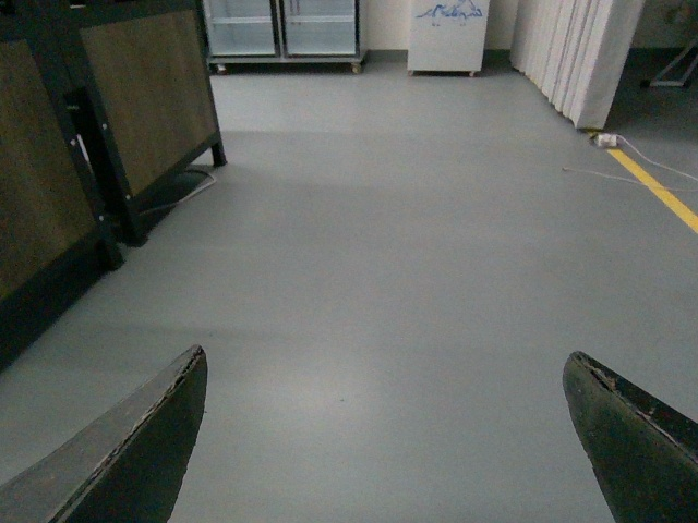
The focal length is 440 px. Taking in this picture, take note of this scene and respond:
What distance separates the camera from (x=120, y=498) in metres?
0.068

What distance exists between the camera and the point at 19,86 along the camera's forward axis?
2.932ft

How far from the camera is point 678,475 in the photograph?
6.9cm

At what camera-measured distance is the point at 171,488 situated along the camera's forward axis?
0.083 m

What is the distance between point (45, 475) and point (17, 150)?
109.2cm

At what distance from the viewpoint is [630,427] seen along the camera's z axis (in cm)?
7.8

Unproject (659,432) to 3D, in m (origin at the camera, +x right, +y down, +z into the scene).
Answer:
(0.052, 0.028, 0.072)

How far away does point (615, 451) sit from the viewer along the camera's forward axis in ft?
0.270

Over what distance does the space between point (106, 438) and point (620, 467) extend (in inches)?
3.60

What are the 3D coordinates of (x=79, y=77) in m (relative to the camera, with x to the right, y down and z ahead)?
(-0.649, -0.454, 1.033)

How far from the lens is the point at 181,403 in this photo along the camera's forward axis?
0.084m

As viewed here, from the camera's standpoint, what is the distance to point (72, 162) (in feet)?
3.413

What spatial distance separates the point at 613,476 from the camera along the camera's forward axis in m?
0.083

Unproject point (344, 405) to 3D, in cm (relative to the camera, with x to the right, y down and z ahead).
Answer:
(-0.9, 24.7, 76.8)
